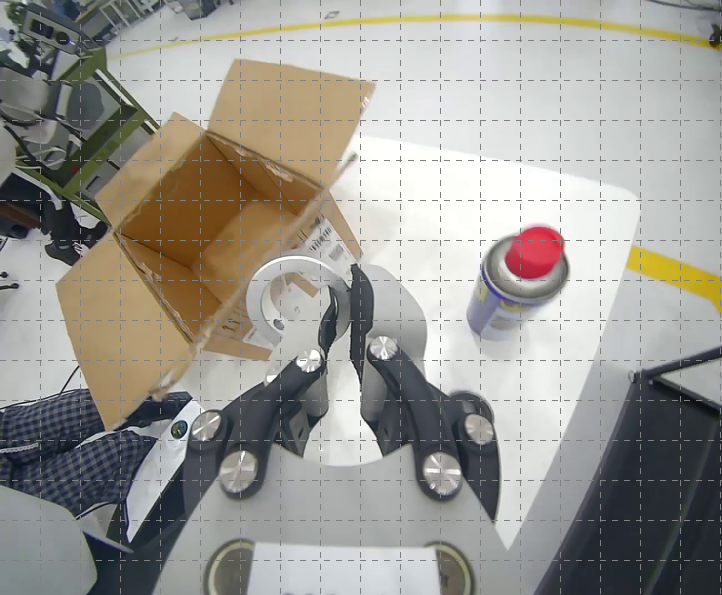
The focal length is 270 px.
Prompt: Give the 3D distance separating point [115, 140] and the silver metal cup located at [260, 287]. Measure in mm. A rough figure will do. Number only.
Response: 1862

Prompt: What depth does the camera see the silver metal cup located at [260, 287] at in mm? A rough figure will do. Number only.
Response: 124

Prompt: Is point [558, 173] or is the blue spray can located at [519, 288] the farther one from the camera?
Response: point [558, 173]

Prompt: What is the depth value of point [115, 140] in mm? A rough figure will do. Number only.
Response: 1337

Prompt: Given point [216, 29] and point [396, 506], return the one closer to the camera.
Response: point [396, 506]

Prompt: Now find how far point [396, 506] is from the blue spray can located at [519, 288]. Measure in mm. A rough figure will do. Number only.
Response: 202

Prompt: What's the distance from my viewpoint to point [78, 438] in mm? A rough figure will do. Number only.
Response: 673

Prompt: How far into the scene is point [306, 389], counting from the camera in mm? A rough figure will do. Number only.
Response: 82

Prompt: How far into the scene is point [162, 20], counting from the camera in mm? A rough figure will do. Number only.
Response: 3700

